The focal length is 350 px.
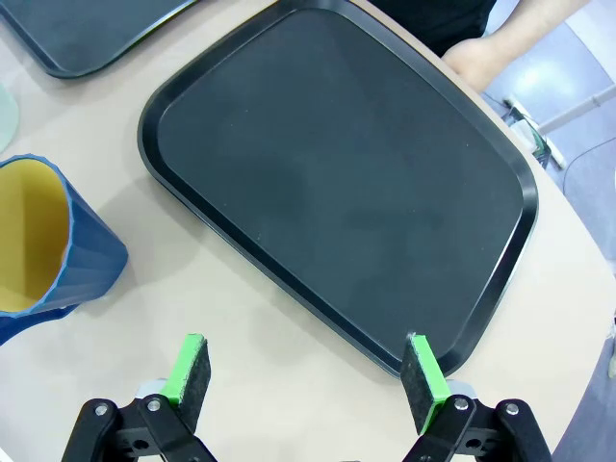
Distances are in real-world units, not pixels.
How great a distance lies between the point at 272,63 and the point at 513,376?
0.393 meters

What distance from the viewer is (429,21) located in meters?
0.381

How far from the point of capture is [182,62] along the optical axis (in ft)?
0.889

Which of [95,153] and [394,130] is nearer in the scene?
[95,153]

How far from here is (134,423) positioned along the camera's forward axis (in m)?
0.081

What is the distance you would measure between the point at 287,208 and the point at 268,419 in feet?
0.548

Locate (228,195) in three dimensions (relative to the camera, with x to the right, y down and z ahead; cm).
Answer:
(-6.1, -3.3, 26.0)

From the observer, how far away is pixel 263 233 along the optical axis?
261 millimetres

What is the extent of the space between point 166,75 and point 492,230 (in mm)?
339

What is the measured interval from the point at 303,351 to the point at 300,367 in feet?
0.041

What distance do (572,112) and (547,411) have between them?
5.225ft

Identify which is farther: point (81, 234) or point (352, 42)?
point (352, 42)

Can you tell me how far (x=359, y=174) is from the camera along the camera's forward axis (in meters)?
0.287

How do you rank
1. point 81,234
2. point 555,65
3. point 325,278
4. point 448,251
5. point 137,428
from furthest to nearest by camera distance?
point 555,65 → point 448,251 → point 325,278 → point 81,234 → point 137,428

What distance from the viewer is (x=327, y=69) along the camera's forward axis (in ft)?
0.974

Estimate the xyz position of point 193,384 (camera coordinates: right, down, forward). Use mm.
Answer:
(-38, 48, 105)

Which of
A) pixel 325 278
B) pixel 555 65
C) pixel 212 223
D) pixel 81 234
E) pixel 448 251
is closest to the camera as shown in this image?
pixel 81 234

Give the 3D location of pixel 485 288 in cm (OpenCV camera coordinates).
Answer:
(16.8, 4.6, 29.9)

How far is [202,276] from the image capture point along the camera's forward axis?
0.823 ft

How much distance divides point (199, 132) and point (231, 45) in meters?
0.091

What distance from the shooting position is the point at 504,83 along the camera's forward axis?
5.060 ft

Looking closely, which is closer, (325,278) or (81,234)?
(81,234)

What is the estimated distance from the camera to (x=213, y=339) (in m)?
0.246
